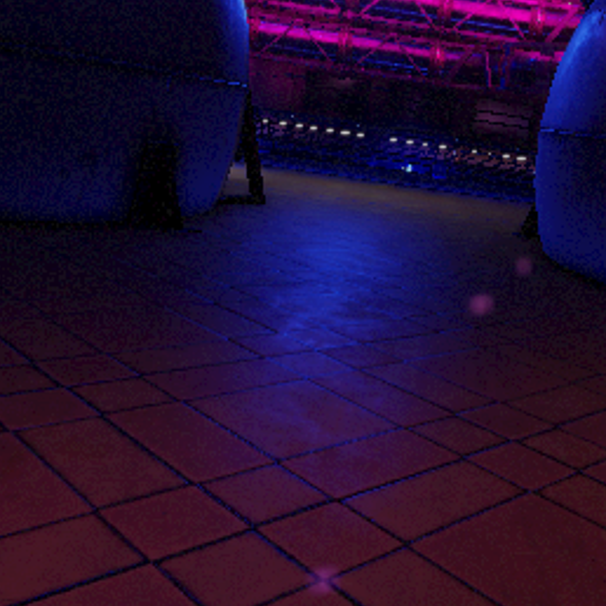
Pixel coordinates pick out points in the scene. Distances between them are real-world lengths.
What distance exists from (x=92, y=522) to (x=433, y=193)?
16569 mm

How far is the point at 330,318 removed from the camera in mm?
6309

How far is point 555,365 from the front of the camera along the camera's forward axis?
5.61 m

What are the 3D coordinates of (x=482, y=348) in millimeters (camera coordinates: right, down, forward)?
(1451, 382, 5861)

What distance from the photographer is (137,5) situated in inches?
350

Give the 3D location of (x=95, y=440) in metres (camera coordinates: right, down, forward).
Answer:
(-0.96, 0.68, 3.70)

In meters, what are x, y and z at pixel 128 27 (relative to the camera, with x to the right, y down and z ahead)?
(-1.74, -2.79, 8.84)

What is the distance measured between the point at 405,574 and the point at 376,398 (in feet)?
6.23

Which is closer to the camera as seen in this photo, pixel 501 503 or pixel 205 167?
pixel 501 503

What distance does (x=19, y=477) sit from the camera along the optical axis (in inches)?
129

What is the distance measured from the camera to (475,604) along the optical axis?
255cm

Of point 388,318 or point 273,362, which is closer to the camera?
point 273,362

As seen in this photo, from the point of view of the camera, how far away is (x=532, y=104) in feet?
151

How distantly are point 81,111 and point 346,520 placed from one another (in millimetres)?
6732

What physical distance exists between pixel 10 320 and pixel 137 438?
2073 millimetres

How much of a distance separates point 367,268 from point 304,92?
40.5m

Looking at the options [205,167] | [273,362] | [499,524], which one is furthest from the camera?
[205,167]

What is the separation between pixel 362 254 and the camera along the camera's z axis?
30.7ft

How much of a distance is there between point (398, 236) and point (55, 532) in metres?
8.85

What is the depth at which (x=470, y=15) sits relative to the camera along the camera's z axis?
138 ft

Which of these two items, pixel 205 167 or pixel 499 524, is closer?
pixel 499 524

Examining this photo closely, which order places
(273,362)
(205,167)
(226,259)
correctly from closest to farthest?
1. (273,362)
2. (226,259)
3. (205,167)

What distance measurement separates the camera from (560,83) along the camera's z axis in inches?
405
